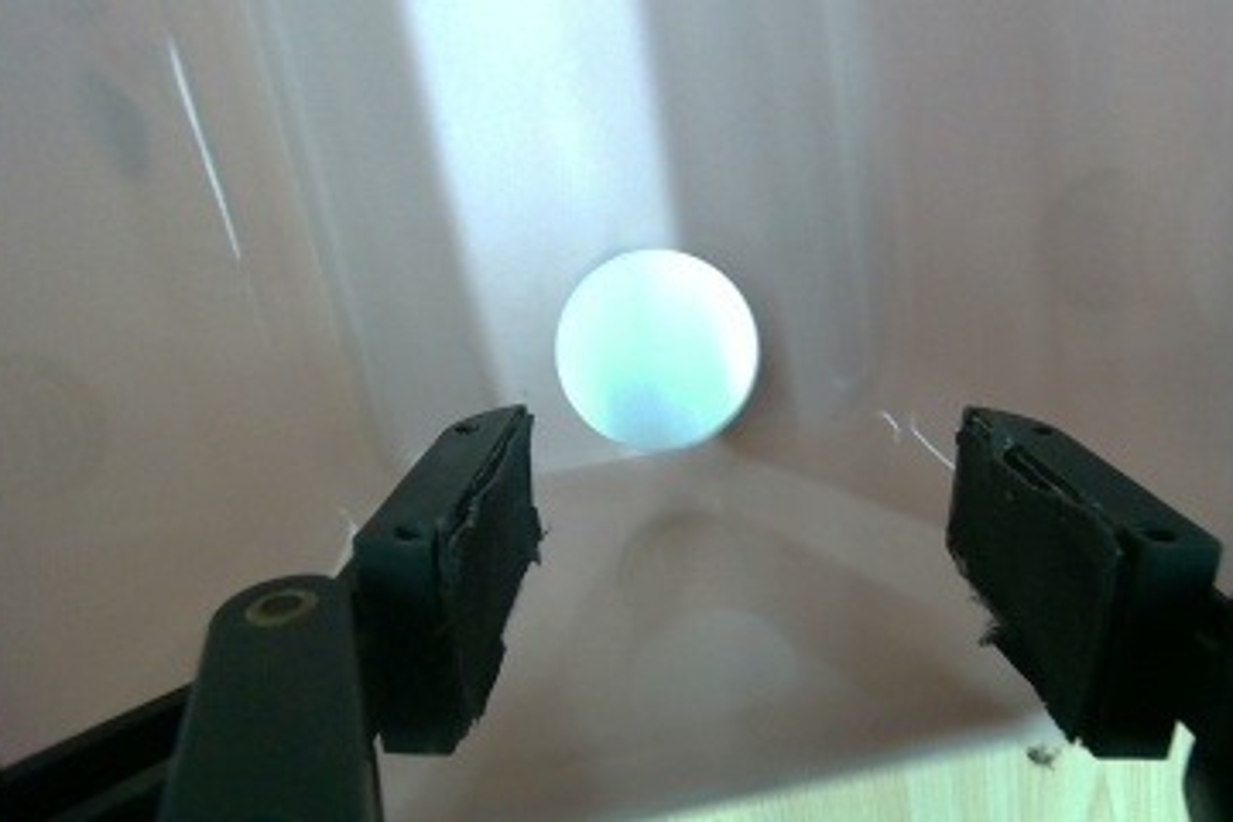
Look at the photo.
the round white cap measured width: 3.9 centimeters
